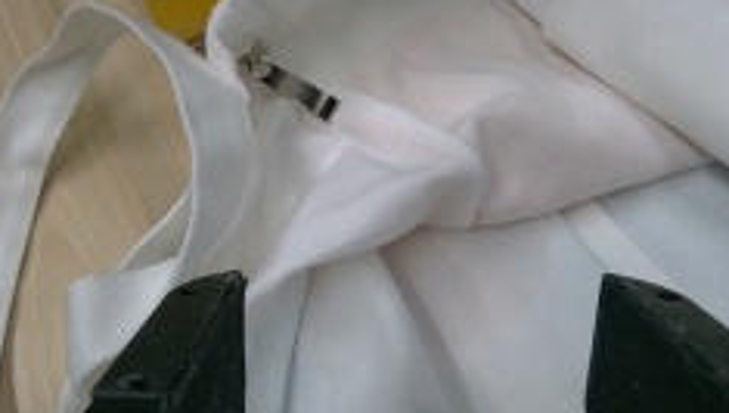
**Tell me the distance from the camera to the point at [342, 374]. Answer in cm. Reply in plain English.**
Close to 18.5 centimeters.

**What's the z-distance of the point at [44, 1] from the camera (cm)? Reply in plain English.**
31.3 centimeters or so.

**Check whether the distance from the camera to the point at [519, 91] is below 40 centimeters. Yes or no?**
Yes

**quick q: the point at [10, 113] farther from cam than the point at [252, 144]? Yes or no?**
Yes

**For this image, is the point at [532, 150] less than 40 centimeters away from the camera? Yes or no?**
Yes

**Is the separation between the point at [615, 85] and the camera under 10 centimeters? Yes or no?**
No

